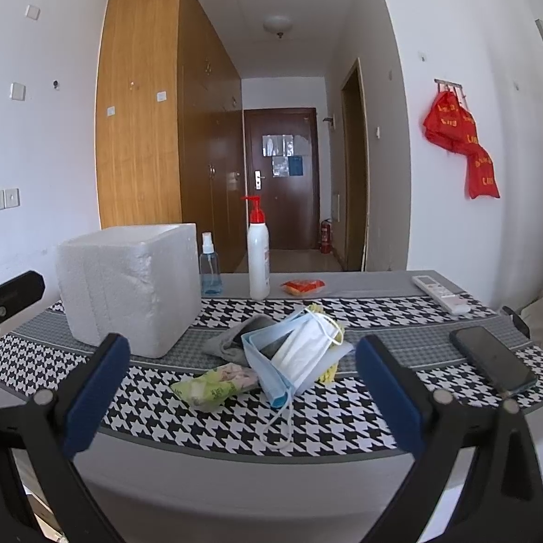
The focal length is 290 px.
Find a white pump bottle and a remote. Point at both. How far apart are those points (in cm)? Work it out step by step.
White pump bottle: at (258, 259), depth ~ 52.9 cm
Remote: at (438, 292), depth ~ 46.1 cm
Difference in the image plane ~ 36.3 cm
Depth difference = 52.9 - 46.1 = 6.8 cm
Distance = sqrt(difference in the image plane**2 + depth difference**2) = sqrt(36.3**2 + 6.8**2) = 36.9 cm
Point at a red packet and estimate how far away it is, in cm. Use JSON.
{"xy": [304, 286], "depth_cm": 54.8}
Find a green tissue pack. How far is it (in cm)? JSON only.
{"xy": [216, 385], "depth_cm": 26.6}
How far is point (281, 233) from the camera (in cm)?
404.9
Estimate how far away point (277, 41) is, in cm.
239.6
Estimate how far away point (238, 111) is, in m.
3.382
